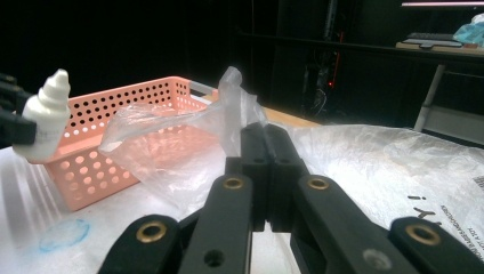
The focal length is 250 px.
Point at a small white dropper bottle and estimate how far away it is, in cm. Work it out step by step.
Pixel: (46, 110)
Endpoints: (28, 158), (63, 69)
Size in pixels = √((63 − 28)² + (158 − 69)²) = 96 px
Physical size ≈ 8.3 cm
Distance = focal length × physical size ÷ size in pixels = 250 × 8.3 ÷ 96 = 21.6 cm
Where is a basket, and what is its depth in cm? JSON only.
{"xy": [88, 177], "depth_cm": 29.9}
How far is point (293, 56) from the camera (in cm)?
163.7
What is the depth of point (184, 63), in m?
1.47
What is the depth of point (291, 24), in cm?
146.5
